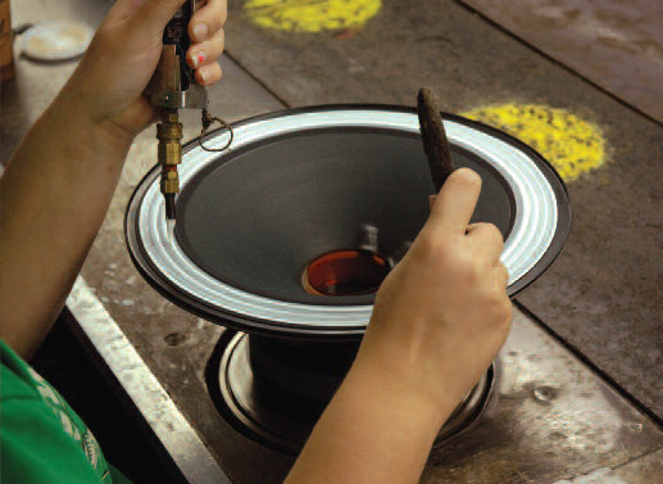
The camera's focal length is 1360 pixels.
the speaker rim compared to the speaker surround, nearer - the speaker rim
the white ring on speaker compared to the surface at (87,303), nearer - the white ring on speaker
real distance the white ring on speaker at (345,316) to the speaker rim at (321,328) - 2.0 cm
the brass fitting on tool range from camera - 93.9 cm
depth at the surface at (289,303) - 89.2 cm
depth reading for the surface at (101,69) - 96.6 cm
